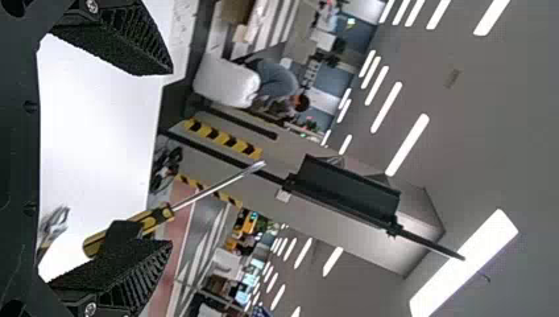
**Guess how far point (514, 44) is from the lens.**
2.90 m

**How much distance lies between point (405, 173) and point (110, 78), point to point?**
4.22 m

**Does point (405, 173) appear deeper in the image than point (205, 124)? (Y/N)**
Y

**Tell me if point (110, 78) is farther away than point (516, 108). (Y/N)**
N

